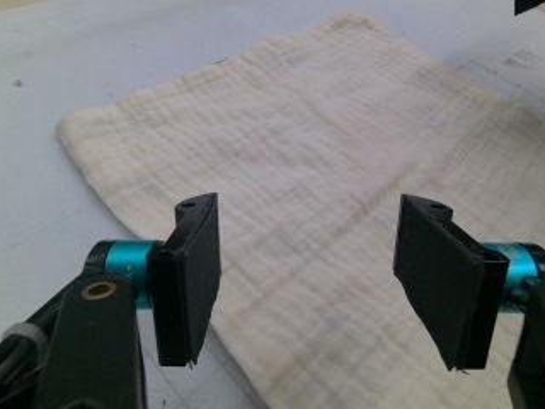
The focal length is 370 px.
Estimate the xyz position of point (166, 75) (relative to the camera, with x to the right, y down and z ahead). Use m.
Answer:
(-0.075, -0.091, 0.261)

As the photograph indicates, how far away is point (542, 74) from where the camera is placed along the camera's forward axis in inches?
13.39

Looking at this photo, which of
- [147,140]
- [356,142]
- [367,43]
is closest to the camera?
[147,140]

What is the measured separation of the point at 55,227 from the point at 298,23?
10.57 inches

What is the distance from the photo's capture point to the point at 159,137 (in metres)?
0.224

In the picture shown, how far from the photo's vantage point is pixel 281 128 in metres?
0.244

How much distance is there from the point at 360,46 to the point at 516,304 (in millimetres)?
299

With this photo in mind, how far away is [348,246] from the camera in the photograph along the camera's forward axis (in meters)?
0.195

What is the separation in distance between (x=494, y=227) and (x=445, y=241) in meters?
0.167

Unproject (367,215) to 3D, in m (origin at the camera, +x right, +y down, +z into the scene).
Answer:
(0.053, 0.006, 0.209)

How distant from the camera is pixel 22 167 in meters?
0.197

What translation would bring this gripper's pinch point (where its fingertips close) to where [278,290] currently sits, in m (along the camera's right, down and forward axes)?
(-0.007, 0.033, 0.061)

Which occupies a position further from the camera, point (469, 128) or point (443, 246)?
point (469, 128)

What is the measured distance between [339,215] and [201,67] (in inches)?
6.12

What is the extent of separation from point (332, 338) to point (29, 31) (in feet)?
0.977

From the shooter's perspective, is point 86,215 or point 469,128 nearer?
point 86,215

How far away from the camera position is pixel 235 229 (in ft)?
0.630

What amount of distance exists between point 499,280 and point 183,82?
9.42 inches

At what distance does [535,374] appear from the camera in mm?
65

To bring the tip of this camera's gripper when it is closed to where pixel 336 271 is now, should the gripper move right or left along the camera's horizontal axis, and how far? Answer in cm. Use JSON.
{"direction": "right", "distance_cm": 2.2}

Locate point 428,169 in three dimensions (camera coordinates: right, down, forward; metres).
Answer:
(0.101, -0.023, 0.240)

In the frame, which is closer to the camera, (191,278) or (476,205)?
(191,278)

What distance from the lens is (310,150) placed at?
235mm

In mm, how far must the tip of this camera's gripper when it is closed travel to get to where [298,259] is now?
76

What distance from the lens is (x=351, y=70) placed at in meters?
0.299

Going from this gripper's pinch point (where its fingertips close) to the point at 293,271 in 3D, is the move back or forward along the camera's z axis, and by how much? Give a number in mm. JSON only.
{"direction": "forward", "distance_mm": 68}

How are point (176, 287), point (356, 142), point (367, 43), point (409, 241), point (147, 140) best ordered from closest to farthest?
point (176, 287) < point (409, 241) < point (147, 140) < point (356, 142) < point (367, 43)
